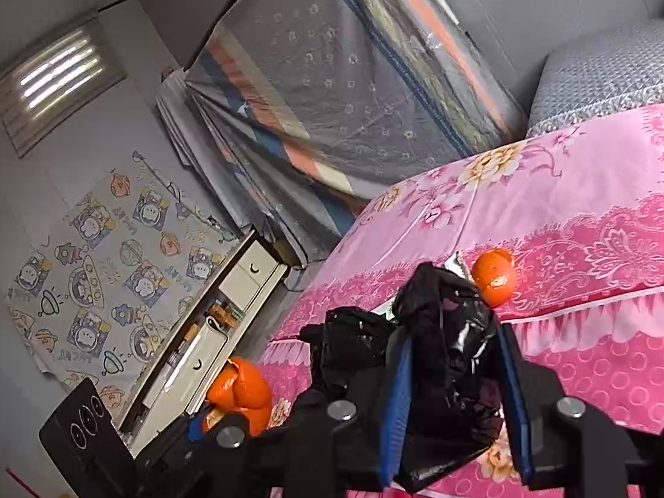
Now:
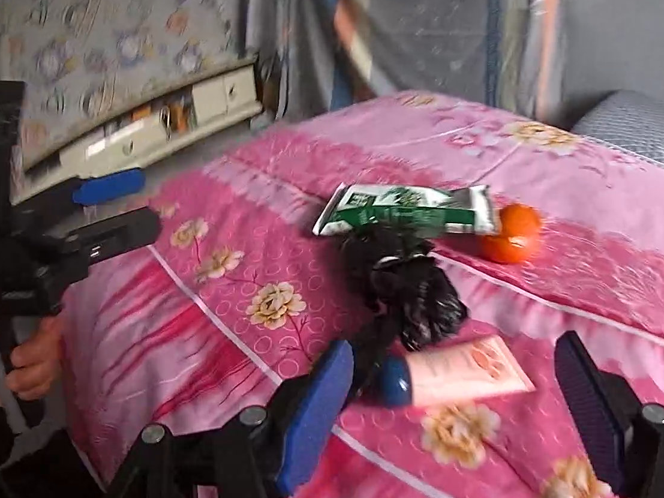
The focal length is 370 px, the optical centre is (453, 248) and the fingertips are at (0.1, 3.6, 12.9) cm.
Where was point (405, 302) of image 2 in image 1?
[438, 376]
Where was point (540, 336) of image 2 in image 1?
[541, 350]
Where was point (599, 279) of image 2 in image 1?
[575, 270]
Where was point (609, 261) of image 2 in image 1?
[578, 248]
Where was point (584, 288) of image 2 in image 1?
[565, 286]
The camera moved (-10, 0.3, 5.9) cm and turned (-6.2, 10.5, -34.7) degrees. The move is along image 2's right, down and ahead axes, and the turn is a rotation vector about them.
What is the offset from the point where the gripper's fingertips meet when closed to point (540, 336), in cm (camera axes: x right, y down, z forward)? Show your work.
Same point in image 1: (541, 350)
Lens distortion: small
With the camera's turn undone = (541, 350) rotated by (6.2, -10.5, 34.7) degrees = (415, 320)
Shift in x = 415 − 540 = -125 px
Pixels from centre = 415 − 453 = -38 px
Depth = (focal length × move right − pixels from centre × move ahead) ÷ shift = (370 × (-10) − (-38) × 5.9) ÷ (-125) = (-3700 − (-224.2)) ÷ (-125) = -3475.8 ÷ (-125) = 27.8 cm
Right of the camera ≈ 6.8 cm
Down from the camera ≈ 6.9 cm
Offset = (right, down, depth) − fingertips = (6.8, 6.9, 27.8) − (0.1, 3.6, 12.9) = (6.7, 3.3, 14.9) cm
Would the fingertips close on that exact spot? no
